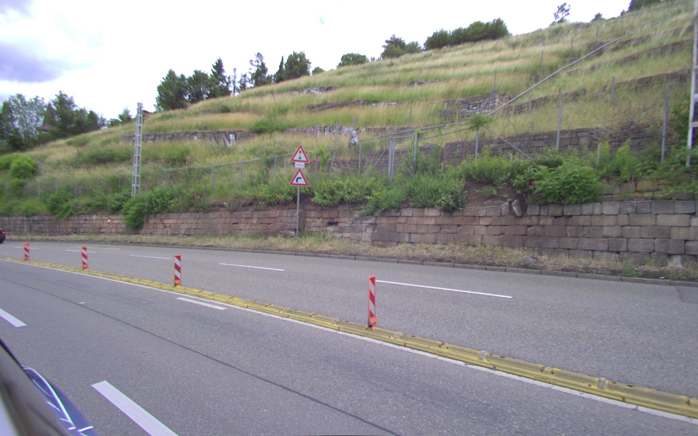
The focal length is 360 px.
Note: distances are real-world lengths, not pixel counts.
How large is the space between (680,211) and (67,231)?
3242cm

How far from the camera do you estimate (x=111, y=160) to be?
32.9 meters

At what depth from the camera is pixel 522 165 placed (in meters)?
10.9

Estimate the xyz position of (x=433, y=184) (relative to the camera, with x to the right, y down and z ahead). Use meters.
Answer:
(3.02, -1.07, 12.20)

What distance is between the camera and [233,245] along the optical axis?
16.9 m

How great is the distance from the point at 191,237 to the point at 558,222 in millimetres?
17282

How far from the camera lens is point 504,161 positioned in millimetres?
11318

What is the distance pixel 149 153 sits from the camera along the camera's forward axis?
31877mm

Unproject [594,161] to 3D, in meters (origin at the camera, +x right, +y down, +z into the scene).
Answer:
(6.63, -1.42, 9.57)

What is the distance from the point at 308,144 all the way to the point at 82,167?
26.2 m

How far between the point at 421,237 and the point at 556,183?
4251 mm

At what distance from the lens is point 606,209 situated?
28.6 ft

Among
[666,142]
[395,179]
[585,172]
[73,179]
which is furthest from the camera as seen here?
[73,179]

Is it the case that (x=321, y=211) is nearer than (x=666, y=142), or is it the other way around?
(x=666, y=142)

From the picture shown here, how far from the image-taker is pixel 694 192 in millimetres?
7788

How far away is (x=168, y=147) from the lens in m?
31.2

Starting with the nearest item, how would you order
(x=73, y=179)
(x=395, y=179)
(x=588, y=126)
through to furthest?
(x=588, y=126), (x=395, y=179), (x=73, y=179)

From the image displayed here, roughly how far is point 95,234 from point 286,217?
1650 centimetres

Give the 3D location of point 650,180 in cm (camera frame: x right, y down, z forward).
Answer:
(720, -83, 851)

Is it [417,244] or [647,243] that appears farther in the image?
[417,244]

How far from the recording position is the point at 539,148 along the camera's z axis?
490 inches

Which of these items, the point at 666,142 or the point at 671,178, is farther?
the point at 666,142

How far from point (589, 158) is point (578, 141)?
2642 mm
